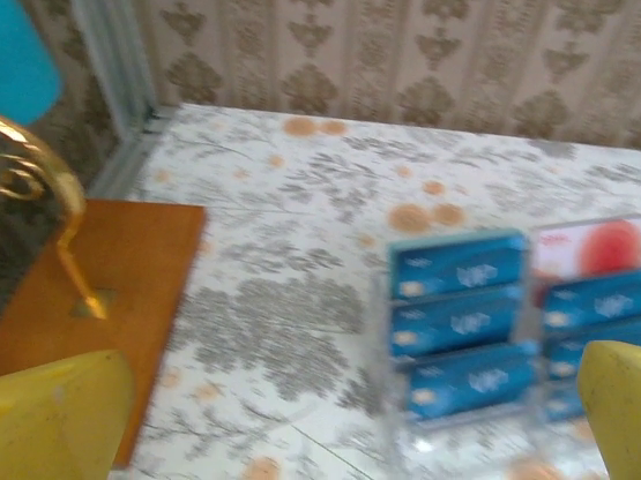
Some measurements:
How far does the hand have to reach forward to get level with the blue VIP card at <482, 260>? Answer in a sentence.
The approach depth from the fingertips to the blue VIP card at <482, 260> is about 167 mm.
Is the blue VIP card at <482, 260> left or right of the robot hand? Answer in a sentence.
To reach the blue VIP card at <482, 260>, the hand has to go right.
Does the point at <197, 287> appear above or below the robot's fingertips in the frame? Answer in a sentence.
The point at <197, 287> appears above the robot's fingertips in the frame.
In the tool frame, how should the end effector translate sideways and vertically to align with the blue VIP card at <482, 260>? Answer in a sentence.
It's 82 mm right and 81 mm down in the gripper's frame.
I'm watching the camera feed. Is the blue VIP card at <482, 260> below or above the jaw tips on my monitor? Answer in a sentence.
In the photo, the blue VIP card at <482, 260> is above the jaw tips.
